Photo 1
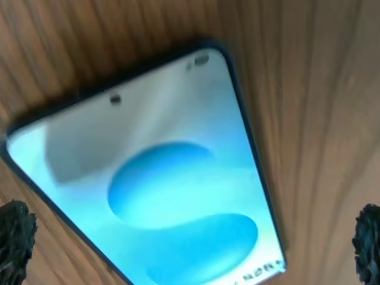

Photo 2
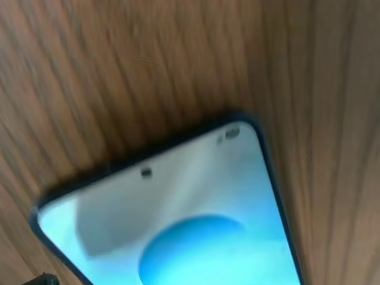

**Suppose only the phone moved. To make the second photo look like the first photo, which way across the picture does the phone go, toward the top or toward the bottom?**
toward the top

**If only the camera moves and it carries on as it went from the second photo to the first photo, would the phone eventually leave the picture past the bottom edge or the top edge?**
the top edge

